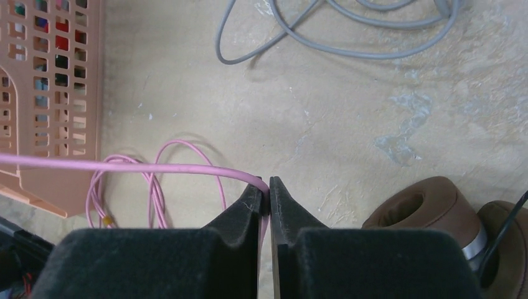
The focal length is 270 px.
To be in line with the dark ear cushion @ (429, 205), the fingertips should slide 4.0 inches to the right.
